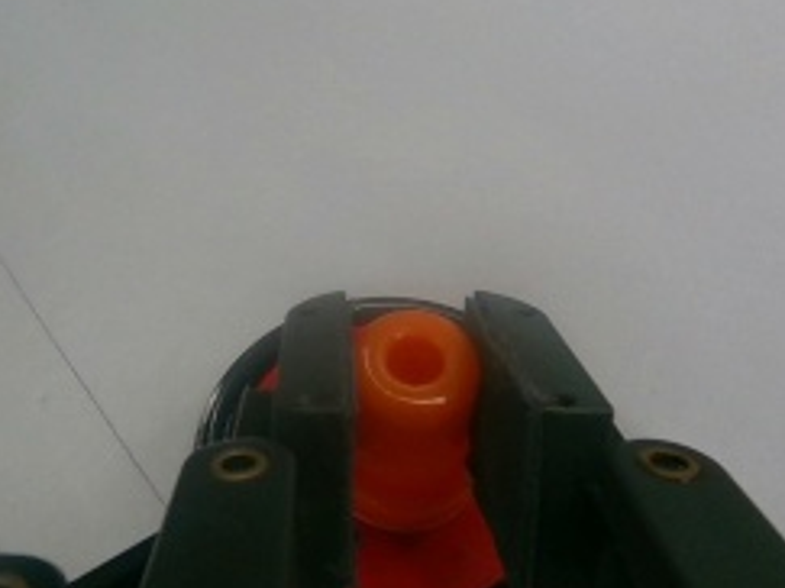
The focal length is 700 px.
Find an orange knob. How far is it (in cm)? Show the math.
Pixel: (418, 357)
Edges: (418, 311), (418, 531)
Apparent size = 531 − 311 = 220 px
Real size ≈ 3.1 cm
Depth = focal length × real size ÷ apparent size = 700 × 3.1 ÷ 220 = 9.9 cm
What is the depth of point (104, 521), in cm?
12.4
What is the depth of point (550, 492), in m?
0.077
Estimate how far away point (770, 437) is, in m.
0.134
